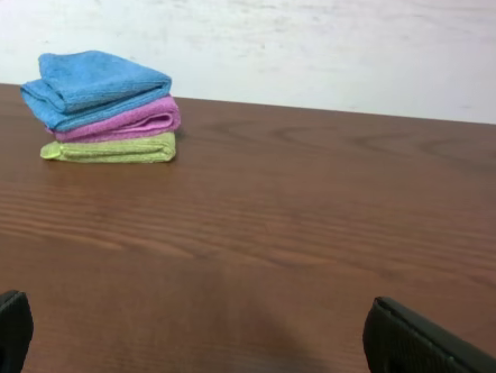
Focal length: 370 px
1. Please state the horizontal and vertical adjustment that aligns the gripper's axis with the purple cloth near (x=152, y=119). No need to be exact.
5 cm to the left; 5 cm down
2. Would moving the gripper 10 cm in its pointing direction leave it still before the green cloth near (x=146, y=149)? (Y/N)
Y
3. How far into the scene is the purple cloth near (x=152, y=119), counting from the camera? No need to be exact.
roughly 45 cm
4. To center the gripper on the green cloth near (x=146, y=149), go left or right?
left
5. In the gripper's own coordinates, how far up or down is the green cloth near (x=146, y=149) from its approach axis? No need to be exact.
8 cm down
